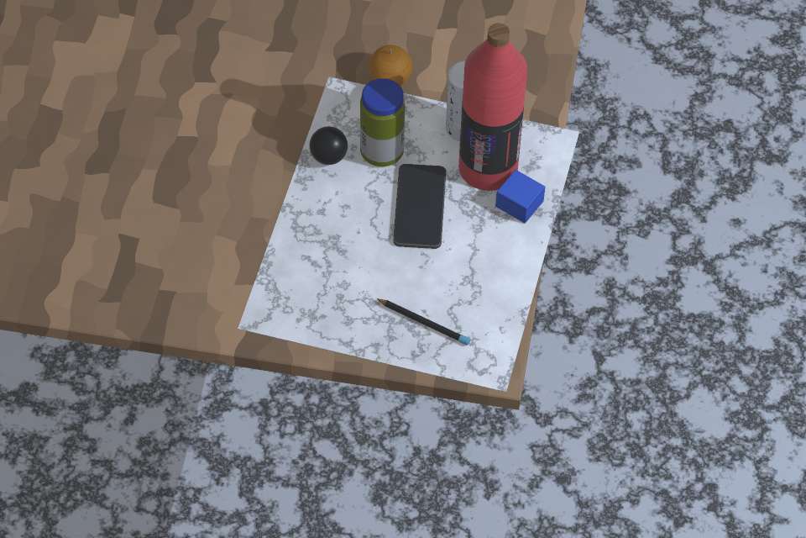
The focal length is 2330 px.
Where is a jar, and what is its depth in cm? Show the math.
Position in the image: (382, 122)
Opposite edges: (360, 122), (404, 122)
Size in pixels = 404 - 360 = 44 px
Physical size ~ 6.3 cm
Depth = focal length * physical size / size in pixels = 2330 * 6.3 / 44 = 333.6 cm
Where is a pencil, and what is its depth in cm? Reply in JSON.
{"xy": [426, 321], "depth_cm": 328.2}
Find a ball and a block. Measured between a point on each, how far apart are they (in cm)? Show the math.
Ball: pixel (328, 145), depth ~ 339.9 cm
Block: pixel (520, 196), depth ~ 336.8 cm
Offset across the image ~ 28.7 cm
Depth offset = 339.9 - 336.8 = 3.1 cm
Distance = sqrt(offset across the image**2 + depth offset**2) = sqrt(28.7**2 + 3.1**2) = 28.9 cm
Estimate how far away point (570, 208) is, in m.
4.180
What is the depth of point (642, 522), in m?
3.833
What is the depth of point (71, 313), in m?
3.292
